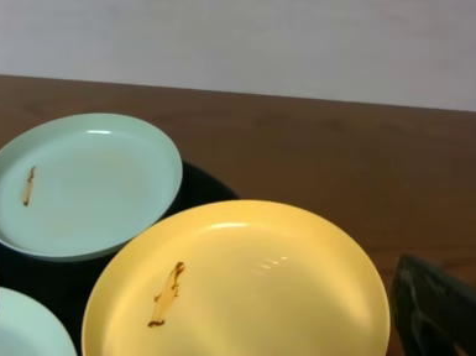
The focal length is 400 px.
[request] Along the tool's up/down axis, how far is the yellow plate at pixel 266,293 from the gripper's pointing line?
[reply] down by 139 mm
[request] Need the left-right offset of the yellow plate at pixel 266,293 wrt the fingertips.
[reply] right by 53 mm
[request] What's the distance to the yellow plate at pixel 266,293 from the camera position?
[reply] 277 mm
